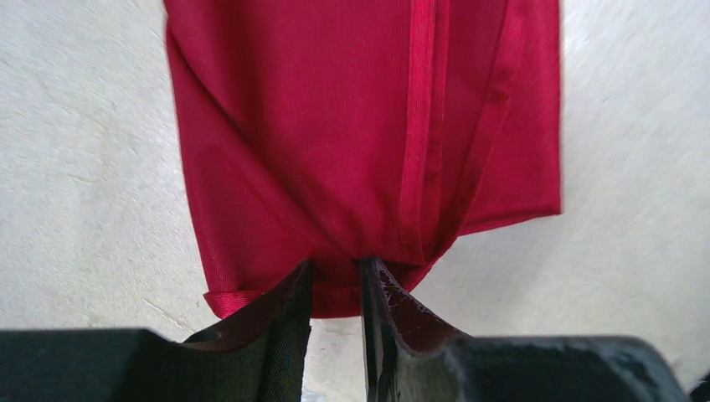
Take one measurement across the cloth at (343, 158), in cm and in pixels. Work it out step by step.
True size ≈ 14.8 cm
Opposite edges: (182, 158), (558, 158)
Size in pixels = 558 − 182 = 376 px
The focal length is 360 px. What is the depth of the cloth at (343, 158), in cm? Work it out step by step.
Depth = focal length × true size / size in pixels = 360 × 14.8 / 376 = 14.2 cm
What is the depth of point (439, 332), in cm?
7.9
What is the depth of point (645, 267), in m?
0.160
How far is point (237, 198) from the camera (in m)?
0.147
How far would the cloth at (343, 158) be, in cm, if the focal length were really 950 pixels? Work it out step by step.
Depth = focal length × true size / size in pixels = 950 × 14.8 / 376 = 37.4 cm
